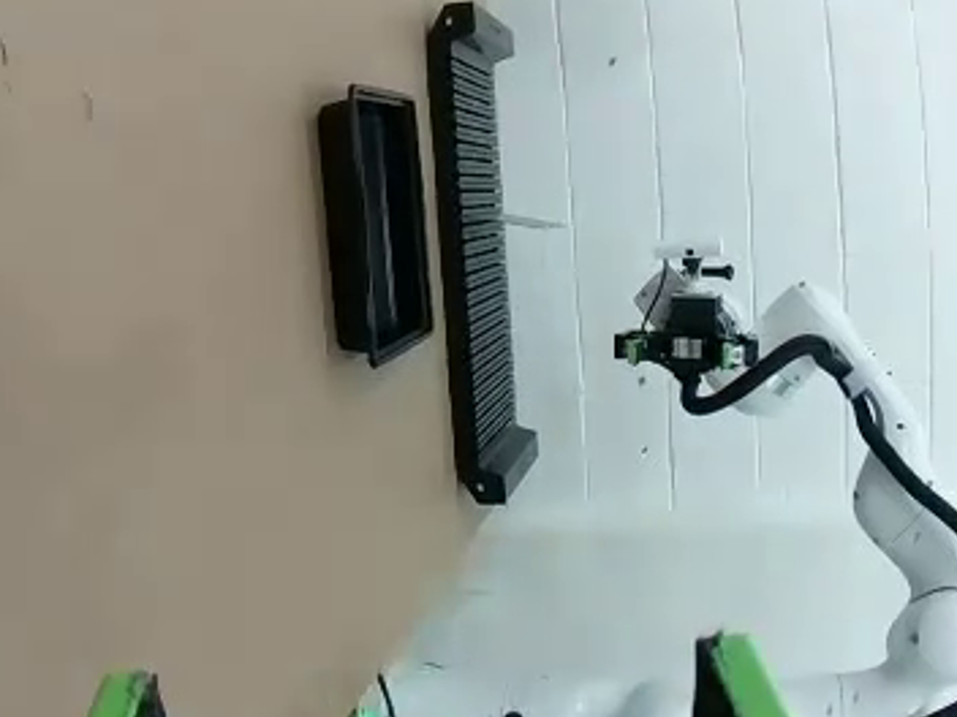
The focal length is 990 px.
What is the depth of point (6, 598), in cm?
33.1
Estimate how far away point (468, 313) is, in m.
0.914
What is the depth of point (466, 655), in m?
2.298
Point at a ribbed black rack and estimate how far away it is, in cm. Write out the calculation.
Location: (496, 452)
Edges: (467, 3), (497, 504)
Span in pixels = √((497 − 467)² + (504 − 3)²) = 502 px
Real span ≈ 47.7 cm
Distance = focal length × real span ÷ span in pixels = 990 × 47.7 ÷ 502 = 94.1 cm
